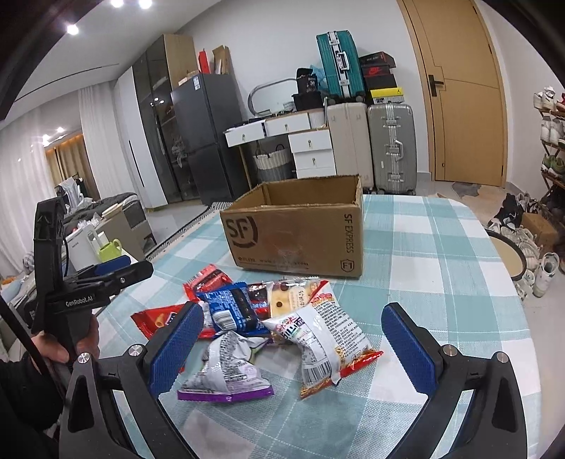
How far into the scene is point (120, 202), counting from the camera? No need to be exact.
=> That's 1628 millimeters.
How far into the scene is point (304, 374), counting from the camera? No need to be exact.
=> That's 184 millimeters.
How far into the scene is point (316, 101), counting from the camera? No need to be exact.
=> That's 1774 millimeters.
